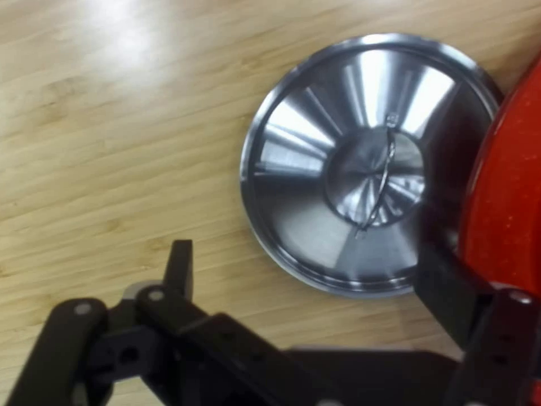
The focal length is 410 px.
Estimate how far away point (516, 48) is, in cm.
17.5
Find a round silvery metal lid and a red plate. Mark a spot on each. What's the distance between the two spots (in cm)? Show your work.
Round silvery metal lid: at (372, 120), depth ~ 18.4 cm
Red plate: at (530, 188), depth ~ 18.1 cm
Gap across the image ~ 7.4 cm
Depth gap = 18.4 - 18.1 = 0.3 cm
Total distance = sqrt(gap across the image**2 + depth gap**2) = sqrt(7.4**2 + 0.3**2) = 7.4 cm
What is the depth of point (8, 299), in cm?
22.9
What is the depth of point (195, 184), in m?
0.202
